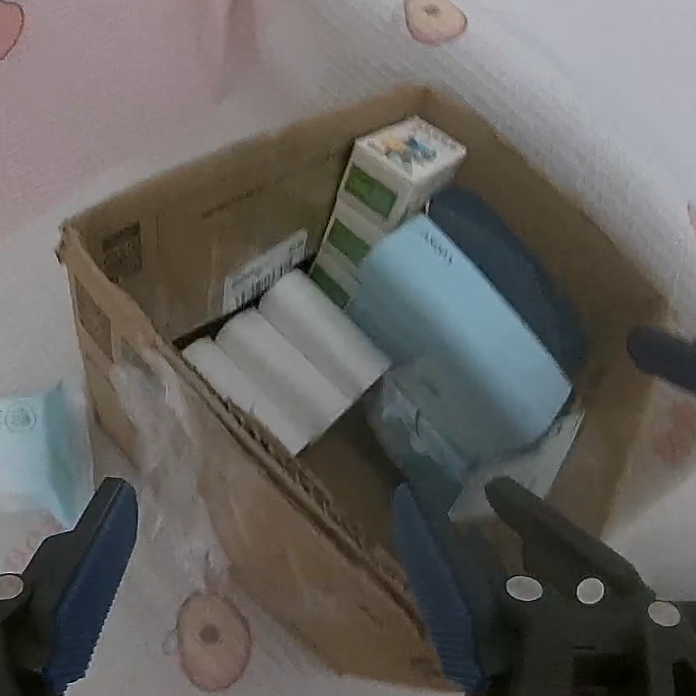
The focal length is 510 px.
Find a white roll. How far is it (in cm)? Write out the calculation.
Location: (298, 309)
Edge pixels: (274, 285), (373, 383)
Apparent size = sqrt((373 - 274)^2 + (383 - 285)^2) = 139 px
Real size ≈ 9.3 cm
Depth = focal length * real size / apparent size = 510 * 9.3 / 139 = 34.1 cm
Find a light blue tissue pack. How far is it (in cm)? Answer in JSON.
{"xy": [482, 379], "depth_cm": 28.7}
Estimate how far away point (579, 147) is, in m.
0.29
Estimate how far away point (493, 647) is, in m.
0.06
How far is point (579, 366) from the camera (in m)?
0.32
